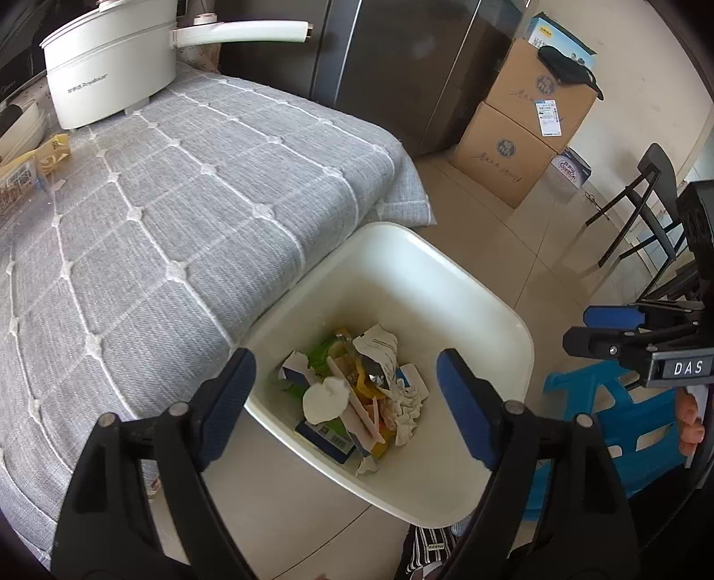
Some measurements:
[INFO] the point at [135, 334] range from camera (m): 0.114
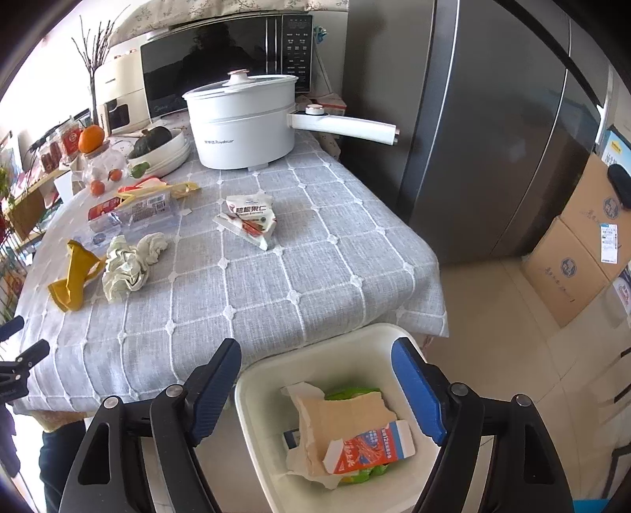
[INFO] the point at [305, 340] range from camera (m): 0.244
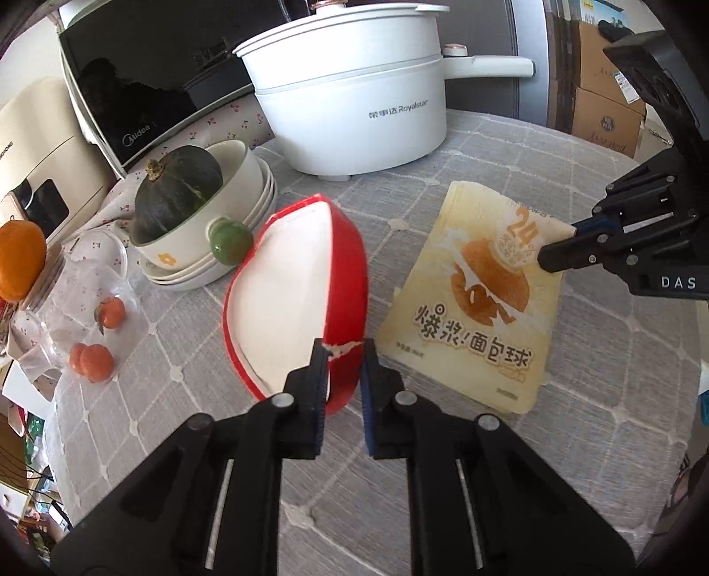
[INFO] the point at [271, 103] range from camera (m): 0.225
